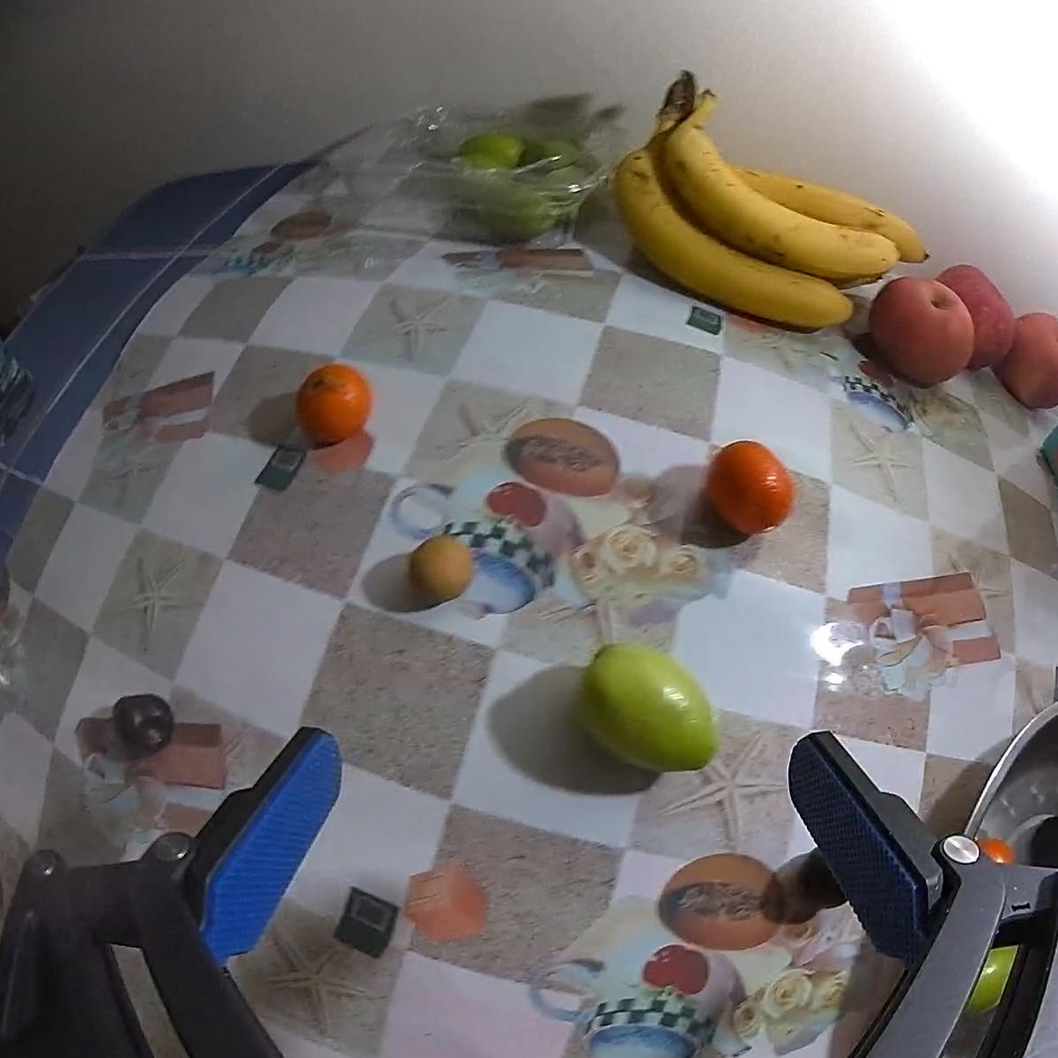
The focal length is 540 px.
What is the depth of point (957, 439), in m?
0.27
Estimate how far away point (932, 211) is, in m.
0.28
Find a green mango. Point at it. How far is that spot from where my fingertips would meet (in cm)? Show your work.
Where the fingertips would meet: at (559, 714), depth ~ 13.1 cm
Green mango: at (646, 707), depth ~ 16.8 cm
Forward = object depth - fingertip depth = 16.8 - 13.1 = 3.7 cm
Right of the fingertips ~ 2.8 cm
Down from the fingertips ~ 0.8 cm
Total distance = sqrt(forward**2 + right**2 + down**2) = sqrt(3.7**2 + 2.8**2 + 0.8**2) = 4.7 cm
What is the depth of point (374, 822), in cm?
17.7
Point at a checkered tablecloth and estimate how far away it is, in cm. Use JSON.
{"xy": [418, 685], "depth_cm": 19.9}
